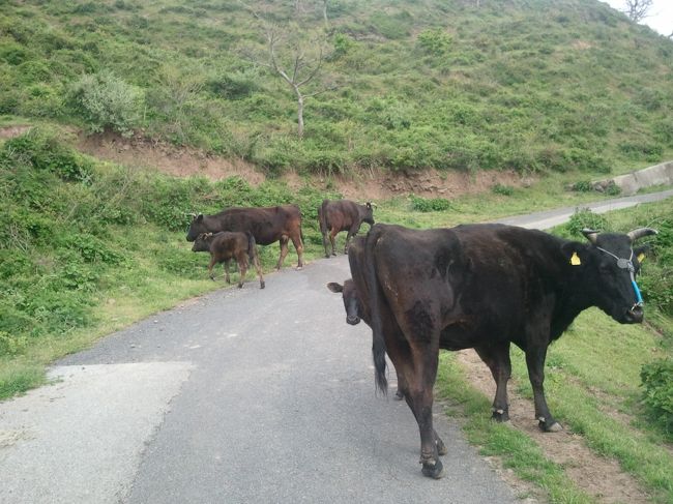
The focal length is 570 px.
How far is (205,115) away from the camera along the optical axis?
1003 inches

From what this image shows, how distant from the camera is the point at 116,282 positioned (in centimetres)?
1247

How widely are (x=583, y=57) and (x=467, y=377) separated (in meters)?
55.0

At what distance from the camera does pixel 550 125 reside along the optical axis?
37.8 meters

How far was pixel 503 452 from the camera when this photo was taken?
5.50 m

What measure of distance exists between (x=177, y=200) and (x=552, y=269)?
44.0 ft

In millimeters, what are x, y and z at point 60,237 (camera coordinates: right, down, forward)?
(-6357, -334, 13133)

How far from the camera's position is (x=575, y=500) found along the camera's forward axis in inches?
179

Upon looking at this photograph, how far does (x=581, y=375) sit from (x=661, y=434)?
175 cm

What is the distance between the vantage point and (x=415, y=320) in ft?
17.8

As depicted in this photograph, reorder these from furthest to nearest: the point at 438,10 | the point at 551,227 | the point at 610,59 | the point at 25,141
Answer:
the point at 438,10, the point at 610,59, the point at 551,227, the point at 25,141

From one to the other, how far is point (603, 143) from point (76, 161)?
111 ft

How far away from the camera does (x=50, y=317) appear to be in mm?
10211

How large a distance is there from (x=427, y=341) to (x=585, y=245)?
2591 millimetres

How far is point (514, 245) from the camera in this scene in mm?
6492

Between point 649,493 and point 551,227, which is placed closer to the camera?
point 649,493

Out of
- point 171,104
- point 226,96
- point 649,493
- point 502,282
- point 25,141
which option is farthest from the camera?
point 226,96

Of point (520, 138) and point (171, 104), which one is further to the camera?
point (520, 138)

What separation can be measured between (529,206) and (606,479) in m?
24.7

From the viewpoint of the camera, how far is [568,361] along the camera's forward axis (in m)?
9.19

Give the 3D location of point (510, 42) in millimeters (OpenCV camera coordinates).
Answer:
(16997, -20376, 55531)

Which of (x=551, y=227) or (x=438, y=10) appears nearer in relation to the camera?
(x=551, y=227)

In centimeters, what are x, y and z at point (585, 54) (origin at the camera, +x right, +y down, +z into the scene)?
(2430, -1930, 5562)
